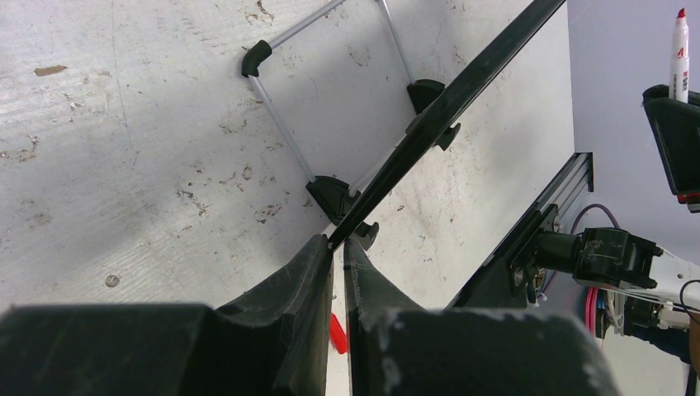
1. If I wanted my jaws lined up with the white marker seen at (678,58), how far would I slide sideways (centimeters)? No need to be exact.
Right 23 cm.
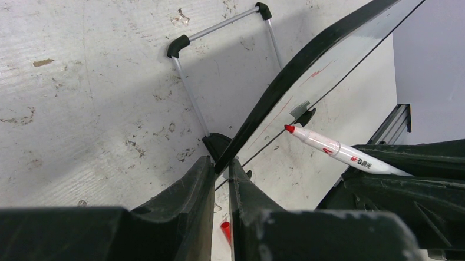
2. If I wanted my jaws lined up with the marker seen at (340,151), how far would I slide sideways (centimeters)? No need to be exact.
Right 7 cm.
